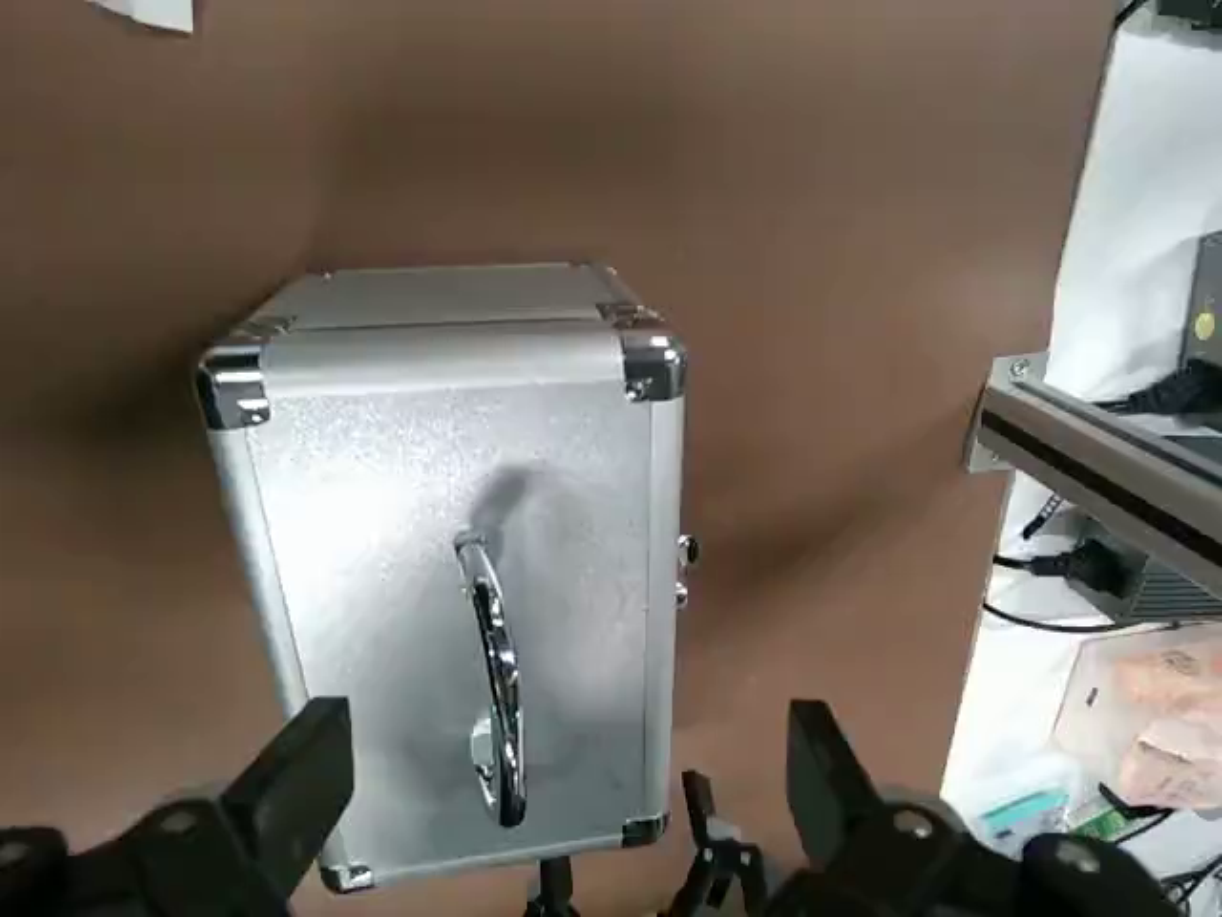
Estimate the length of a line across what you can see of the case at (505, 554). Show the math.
Real size ≈ 15.0 cm
Edges: (254, 595), (678, 527)
Apparent size = √((678 − 254)² + (595 − 527)²) = 429 px
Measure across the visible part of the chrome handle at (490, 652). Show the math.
Real size ≈ 10.2 cm
Edges: (481, 536), (504, 825)
Apparent size = √((504 − 481)² + (825 − 536)²) = 290 px
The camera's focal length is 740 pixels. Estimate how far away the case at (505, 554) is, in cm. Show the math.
Depth = focal length × real size / apparent size = 740 × 15.0 / 429 = 25.9 cm
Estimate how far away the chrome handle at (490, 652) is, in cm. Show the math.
Depth = focal length × real size / apparent size = 740 × 10.2 / 290 = 26.0 cm
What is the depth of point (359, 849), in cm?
30.7
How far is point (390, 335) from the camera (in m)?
0.243
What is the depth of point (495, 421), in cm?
24.4
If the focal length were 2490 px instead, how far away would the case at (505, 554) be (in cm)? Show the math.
Depth = focal length × real size / apparent size = 2490 × 15.0 / 429 = 87.1 cm
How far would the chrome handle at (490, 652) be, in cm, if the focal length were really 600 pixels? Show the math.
Depth = focal length × real size / apparent size = 600 × 10.2 / 290 = 21.1 cm
